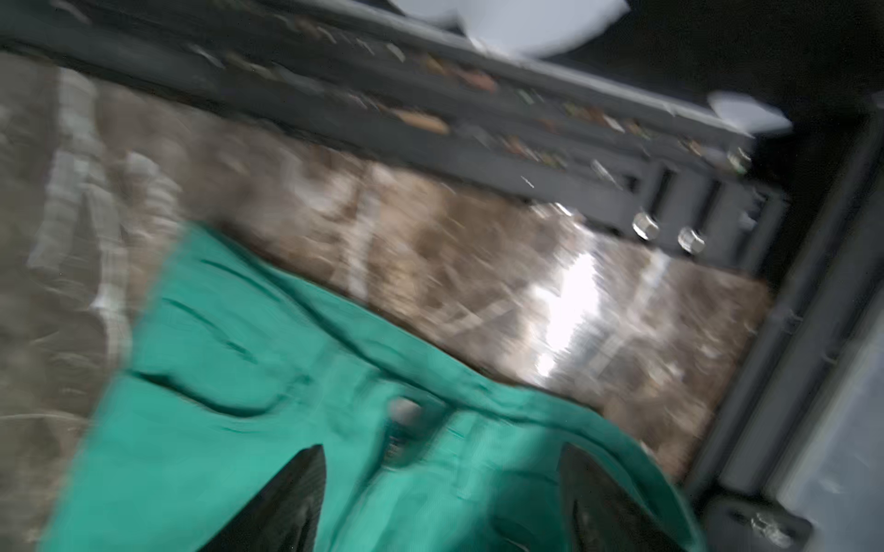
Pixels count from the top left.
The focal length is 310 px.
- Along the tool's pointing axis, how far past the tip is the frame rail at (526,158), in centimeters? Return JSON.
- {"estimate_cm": 13.8}
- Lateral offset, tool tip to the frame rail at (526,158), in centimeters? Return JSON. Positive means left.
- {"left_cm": -5.3}
